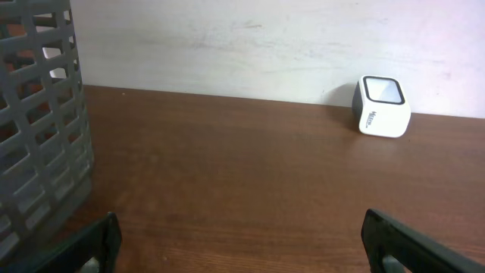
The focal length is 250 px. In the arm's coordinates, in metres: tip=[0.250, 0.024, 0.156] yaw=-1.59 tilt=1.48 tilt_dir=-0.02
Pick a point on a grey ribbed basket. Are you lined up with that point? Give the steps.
Grey ribbed basket: pixel (46, 150)
Spot straight below the gripper: below the picture
Error right in the picture ≈ -0.181 m
Error up in the picture ≈ 0.124 m
Picture right, in the arm's axes = (cos(yaw), sin(yaw)) = (cos(-1.59), sin(-1.59)) = (-0.019, -1.000)
Picture up, in the arm's axes = (-sin(yaw), cos(yaw)) = (1.000, -0.019)
Move = error right × picture right + error up × picture up = -0.181 × (-0.019, -1.000) + 0.124 × (1.000, -0.019) = (0.127, 0.179) m
Goal = tip + move = (0.250, 0.024) + (0.127, 0.179) = (0.377, 0.203) m
Length of the move = √(0.127² + 0.179²) = 0.219 m
Lined up (within 0.02 m)? 0.219 ≥ 0.02, so no
